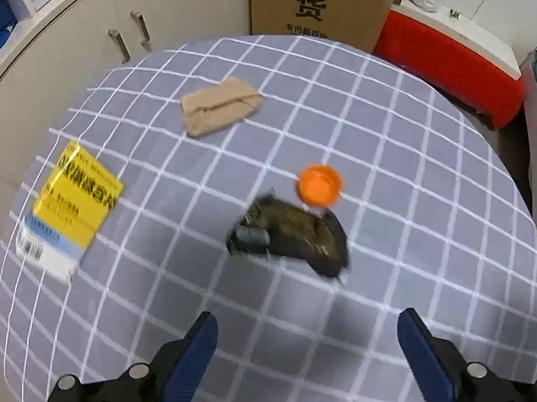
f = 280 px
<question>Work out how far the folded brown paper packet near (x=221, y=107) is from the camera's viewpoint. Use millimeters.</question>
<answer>191mm</answer>
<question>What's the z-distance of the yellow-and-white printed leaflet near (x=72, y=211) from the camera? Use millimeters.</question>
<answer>144mm</answer>
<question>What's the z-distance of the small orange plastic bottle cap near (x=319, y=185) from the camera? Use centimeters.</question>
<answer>18.9cm</answer>
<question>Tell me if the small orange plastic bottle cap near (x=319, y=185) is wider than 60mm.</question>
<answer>no</answer>
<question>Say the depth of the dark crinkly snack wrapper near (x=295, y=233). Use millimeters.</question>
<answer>177mm</answer>
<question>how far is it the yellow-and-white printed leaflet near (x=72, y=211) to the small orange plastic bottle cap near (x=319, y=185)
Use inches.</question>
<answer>7.1in</answer>
